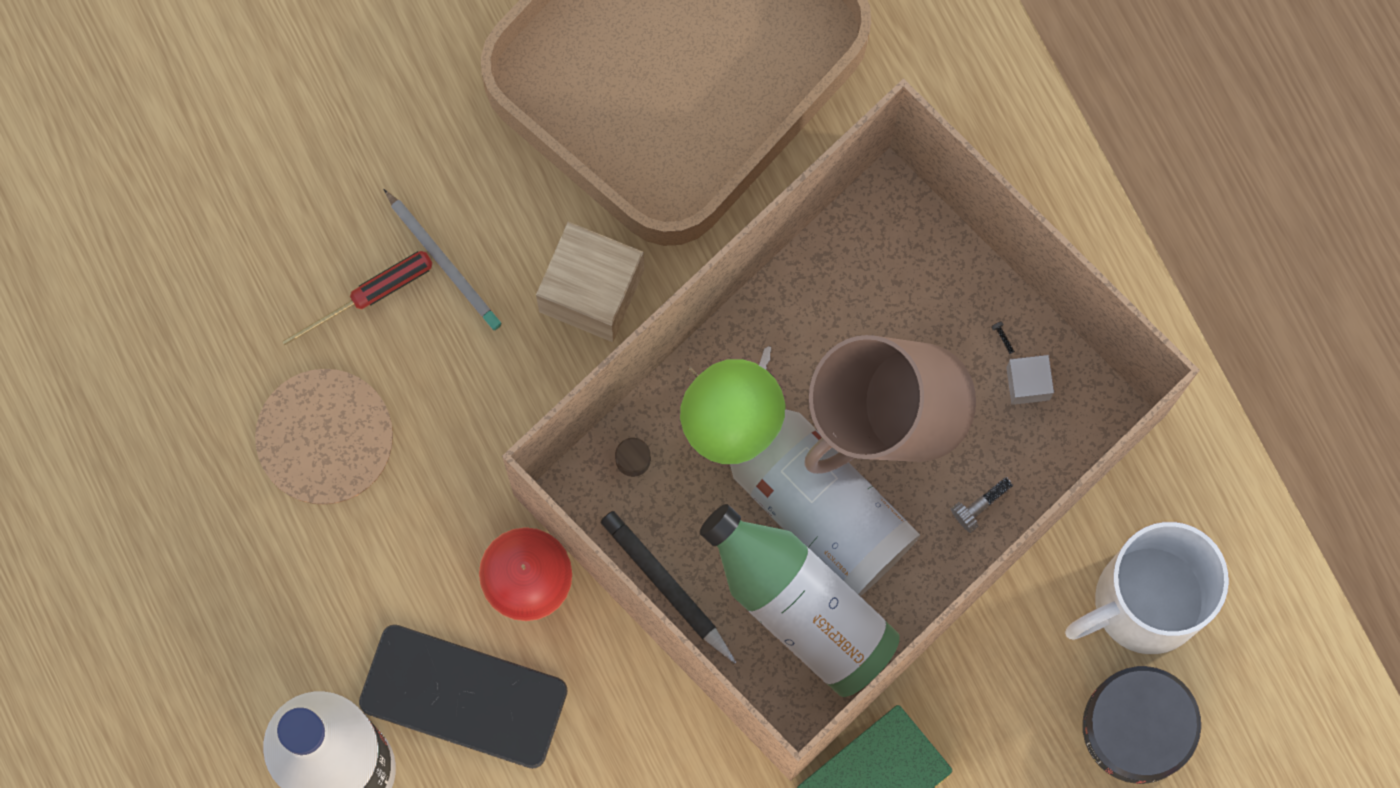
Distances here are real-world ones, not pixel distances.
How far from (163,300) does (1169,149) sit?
3.737 feet

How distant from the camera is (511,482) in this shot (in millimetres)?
2487

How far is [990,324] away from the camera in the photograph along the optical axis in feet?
8.466

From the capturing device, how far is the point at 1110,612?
2443mm

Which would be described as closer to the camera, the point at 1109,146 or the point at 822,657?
the point at 822,657

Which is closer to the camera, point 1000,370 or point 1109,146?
point 1000,370

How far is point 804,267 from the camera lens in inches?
101.91

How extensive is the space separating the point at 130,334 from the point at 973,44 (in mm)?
688

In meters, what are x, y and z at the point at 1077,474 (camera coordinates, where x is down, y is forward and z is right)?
(0.061, 2.558, 0.286)

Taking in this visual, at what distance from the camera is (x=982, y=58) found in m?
2.625

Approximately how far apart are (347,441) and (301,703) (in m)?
0.299

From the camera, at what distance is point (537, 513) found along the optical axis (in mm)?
2510

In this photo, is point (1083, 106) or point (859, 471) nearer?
point (859, 471)

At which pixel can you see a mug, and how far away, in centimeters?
(1158,589), 254.0 centimeters

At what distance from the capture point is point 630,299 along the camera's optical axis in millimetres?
2576

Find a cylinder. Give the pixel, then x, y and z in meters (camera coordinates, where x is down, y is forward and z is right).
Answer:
(632, 457), at (0.048, 2.538, -0.051)

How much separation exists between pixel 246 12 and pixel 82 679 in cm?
53.2

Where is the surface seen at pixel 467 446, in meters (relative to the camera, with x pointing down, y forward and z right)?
(0.040, 2.563, -0.176)

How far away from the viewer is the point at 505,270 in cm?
259.0
